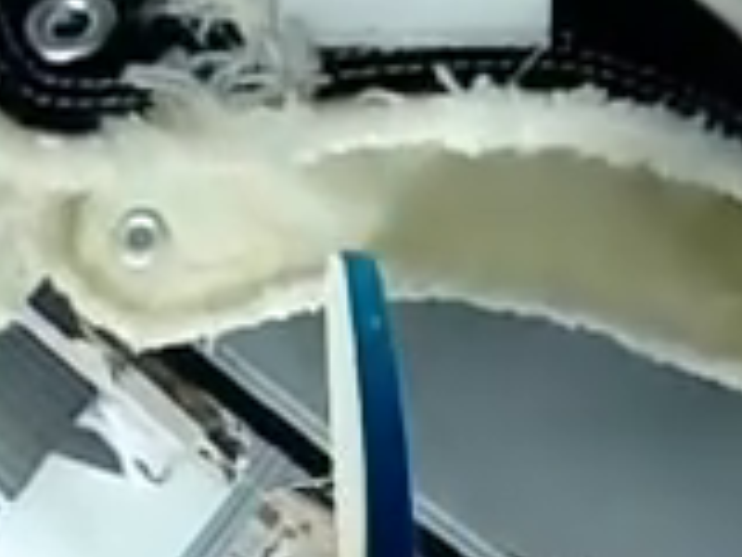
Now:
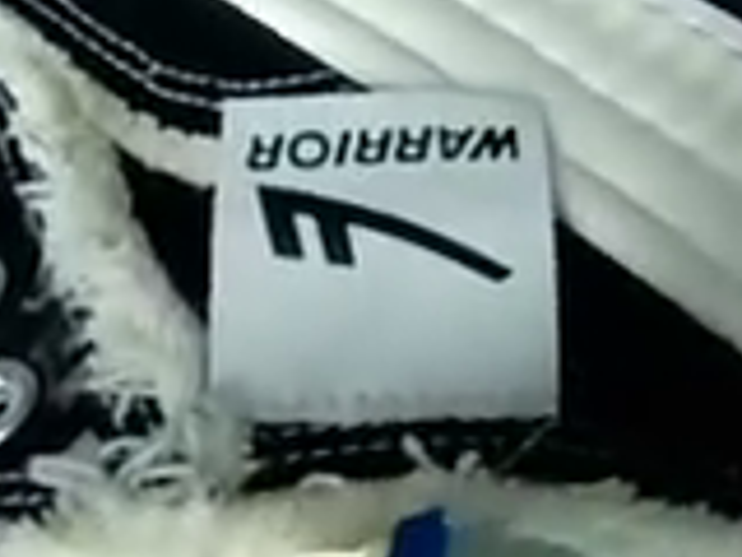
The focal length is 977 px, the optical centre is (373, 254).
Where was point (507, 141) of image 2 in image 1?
out of view
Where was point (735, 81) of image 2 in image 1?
out of view
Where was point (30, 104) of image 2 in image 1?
out of view
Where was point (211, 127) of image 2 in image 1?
out of view
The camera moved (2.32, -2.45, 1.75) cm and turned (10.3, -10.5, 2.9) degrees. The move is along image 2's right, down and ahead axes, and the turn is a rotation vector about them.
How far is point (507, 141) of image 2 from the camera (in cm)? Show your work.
In image 1: out of view, so can't triangulate
Depth by eye: about 10.2 cm
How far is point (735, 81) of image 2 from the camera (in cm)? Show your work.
In image 1: out of view, so can't triangulate
Depth by eye: about 10.3 cm
